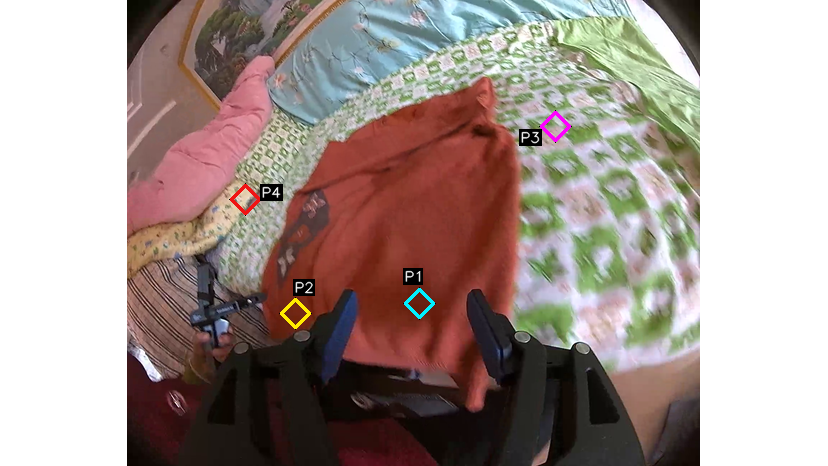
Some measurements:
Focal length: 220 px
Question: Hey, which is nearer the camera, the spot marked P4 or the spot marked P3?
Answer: spot marked P3

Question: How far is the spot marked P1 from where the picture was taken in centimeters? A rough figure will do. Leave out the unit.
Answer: 16

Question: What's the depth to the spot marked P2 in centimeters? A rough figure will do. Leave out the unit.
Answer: 27

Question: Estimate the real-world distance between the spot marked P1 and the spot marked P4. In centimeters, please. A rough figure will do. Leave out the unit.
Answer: 88

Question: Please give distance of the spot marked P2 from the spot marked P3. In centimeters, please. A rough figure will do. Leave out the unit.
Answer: 41

